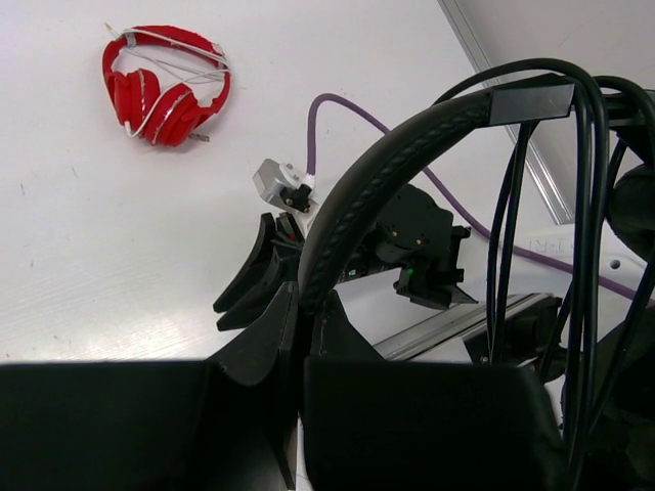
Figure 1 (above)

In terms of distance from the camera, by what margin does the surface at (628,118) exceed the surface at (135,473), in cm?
9.0 centimetres.
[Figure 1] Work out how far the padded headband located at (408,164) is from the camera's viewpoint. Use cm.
10.7 centimetres.
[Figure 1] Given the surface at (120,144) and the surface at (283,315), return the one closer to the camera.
The surface at (283,315).
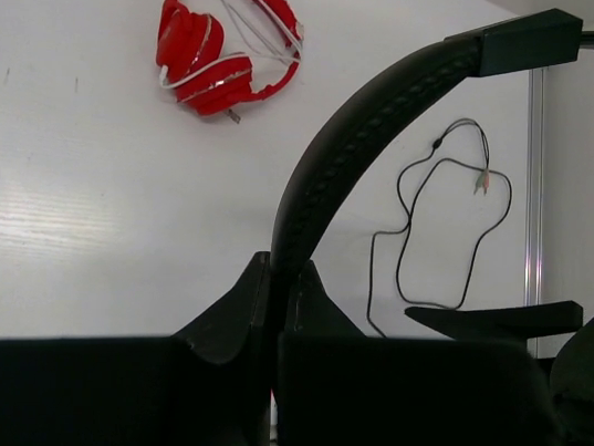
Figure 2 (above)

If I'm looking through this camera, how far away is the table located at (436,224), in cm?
68.0 centimetres.
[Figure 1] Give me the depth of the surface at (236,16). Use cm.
67.4 centimetres.
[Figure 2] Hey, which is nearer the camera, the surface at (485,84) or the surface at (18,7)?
The surface at (18,7).
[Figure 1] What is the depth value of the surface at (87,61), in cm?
58.5 centimetres.
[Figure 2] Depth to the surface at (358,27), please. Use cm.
63.6 centimetres.
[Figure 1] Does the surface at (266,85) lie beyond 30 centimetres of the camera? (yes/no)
Yes.
